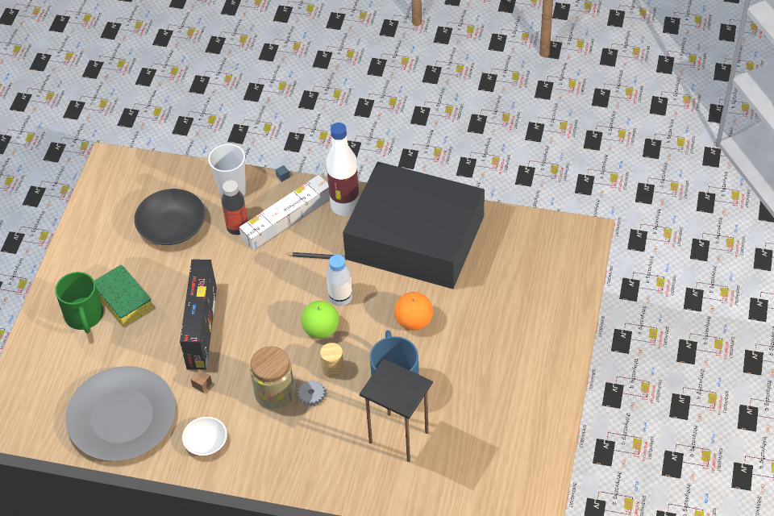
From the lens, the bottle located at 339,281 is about 2.92 m away.
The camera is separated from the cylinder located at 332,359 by 2.84 m.
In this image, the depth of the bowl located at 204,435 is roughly 2.81 m.
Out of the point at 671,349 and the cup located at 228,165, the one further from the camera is the point at 671,349.
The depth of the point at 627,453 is 3.52 m.
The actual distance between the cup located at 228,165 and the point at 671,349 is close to 1.22 m.
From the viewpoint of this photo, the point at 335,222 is 3.11 m away.
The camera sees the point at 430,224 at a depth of 2.98 m.
